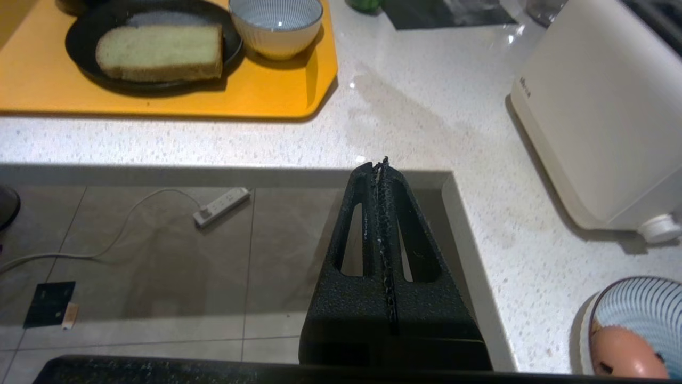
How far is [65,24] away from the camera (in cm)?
44.0

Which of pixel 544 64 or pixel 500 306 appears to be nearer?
pixel 500 306

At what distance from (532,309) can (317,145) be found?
0.267m

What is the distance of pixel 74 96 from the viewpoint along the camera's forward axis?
1.231ft

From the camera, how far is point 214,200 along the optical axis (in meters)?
1.251

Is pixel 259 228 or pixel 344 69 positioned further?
pixel 259 228

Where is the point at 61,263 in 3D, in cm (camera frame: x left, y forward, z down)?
(89.4, 107.9, 22.1)

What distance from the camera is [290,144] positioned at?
383 millimetres

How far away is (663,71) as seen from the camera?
0.271m

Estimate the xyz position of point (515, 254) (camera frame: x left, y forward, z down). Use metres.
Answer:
(-0.171, 0.343, 0.061)

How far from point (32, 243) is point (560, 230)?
1.446 meters

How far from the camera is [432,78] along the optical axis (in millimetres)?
489

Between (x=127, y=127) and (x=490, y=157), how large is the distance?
411 mm

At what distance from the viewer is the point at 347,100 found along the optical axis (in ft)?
1.437

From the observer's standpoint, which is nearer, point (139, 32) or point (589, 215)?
point (589, 215)

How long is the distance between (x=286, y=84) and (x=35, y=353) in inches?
42.56

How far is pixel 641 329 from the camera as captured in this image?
1.008ft
